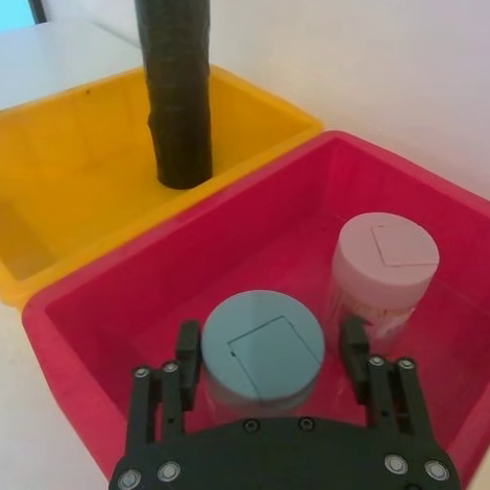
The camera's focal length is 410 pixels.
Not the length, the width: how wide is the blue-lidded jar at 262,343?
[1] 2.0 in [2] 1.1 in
[1] 2.0 in

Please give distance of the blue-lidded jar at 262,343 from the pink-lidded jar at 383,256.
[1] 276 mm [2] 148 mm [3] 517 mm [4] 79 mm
[4] 79 mm

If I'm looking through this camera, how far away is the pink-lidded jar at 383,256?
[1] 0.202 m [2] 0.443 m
[1] 0.202 m

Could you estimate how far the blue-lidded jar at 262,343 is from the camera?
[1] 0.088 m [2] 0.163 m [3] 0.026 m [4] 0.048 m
[2] 0.163 m

